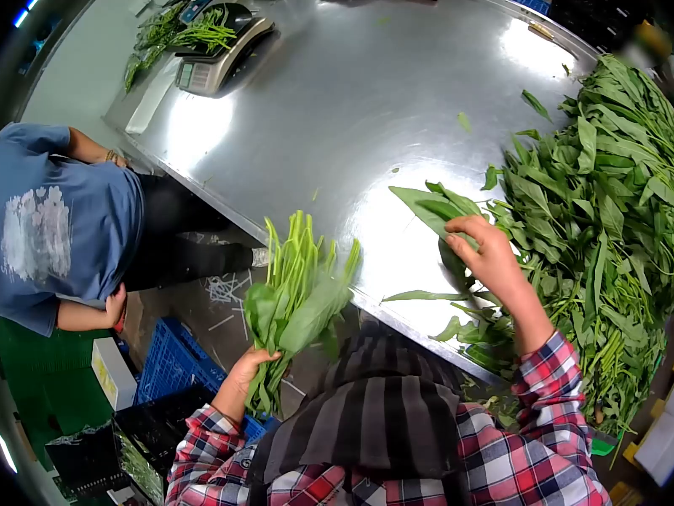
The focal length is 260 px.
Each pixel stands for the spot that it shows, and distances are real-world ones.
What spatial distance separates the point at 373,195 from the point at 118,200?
0.654 m

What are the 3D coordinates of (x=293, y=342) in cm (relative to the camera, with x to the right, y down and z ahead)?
(-6.4, 13.3, 36.6)

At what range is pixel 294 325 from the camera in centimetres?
36.5

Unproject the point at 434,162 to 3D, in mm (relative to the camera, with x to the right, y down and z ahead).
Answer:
(188, -176, 457)

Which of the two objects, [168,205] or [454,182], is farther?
[168,205]

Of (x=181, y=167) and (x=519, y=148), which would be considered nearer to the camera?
(x=519, y=148)

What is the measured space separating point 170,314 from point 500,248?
76.55 inches

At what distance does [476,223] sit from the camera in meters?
0.292

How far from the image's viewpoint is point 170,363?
4.508 ft

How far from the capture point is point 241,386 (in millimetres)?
367

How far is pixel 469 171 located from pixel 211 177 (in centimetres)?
61.0

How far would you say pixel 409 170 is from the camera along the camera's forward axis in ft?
1.525

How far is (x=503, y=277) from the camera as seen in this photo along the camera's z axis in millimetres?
261

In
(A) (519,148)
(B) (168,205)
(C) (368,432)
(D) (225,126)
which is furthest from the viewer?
(B) (168,205)

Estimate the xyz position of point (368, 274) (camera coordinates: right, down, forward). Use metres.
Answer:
(0.057, 0.040, 0.472)

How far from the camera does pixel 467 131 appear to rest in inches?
17.80

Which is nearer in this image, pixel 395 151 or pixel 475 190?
pixel 475 190

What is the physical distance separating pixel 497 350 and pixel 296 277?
41.7 centimetres

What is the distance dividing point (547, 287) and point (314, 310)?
418 millimetres

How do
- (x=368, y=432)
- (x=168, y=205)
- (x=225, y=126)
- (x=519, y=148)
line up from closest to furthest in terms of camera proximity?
(x=368, y=432) → (x=519, y=148) → (x=225, y=126) → (x=168, y=205)

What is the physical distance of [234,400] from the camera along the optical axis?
35.0cm

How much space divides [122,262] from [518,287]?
2.734 feet

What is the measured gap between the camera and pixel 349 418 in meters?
0.217
